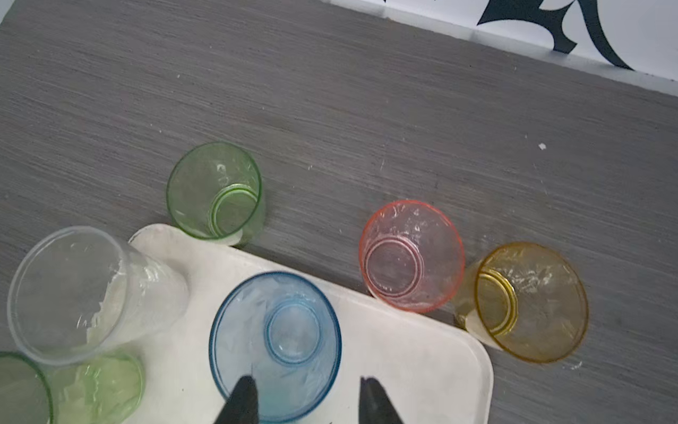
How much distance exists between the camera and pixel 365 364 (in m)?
0.352

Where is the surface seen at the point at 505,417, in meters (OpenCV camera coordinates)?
(0.151, 0.174, 0.348)

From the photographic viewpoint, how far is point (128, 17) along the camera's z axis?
17.35 inches

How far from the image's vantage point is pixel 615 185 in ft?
1.292

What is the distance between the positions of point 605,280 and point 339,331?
1.005 feet

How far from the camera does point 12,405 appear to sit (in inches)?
8.36

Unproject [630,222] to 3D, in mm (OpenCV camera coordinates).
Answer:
(297, 9, 386)

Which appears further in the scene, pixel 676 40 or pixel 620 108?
pixel 620 108

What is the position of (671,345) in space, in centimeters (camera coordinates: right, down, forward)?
(31.3, 11.5, 36.5)

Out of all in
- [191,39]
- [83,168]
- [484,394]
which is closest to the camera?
[484,394]

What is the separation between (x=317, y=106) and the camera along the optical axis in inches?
16.23

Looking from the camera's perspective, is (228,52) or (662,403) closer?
(662,403)

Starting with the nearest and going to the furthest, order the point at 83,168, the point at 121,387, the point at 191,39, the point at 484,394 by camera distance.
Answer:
the point at 121,387
the point at 484,394
the point at 83,168
the point at 191,39

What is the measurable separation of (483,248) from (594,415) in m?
0.163

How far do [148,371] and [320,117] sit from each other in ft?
0.992

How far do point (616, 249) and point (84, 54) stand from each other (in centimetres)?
64.6

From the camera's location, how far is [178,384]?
0.343 meters

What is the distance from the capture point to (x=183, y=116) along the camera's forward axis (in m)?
0.409

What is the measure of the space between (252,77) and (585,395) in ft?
1.506

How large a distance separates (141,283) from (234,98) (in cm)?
24.4

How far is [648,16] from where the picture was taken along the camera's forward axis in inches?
14.21

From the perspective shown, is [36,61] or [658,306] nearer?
[658,306]

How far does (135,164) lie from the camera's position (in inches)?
15.52
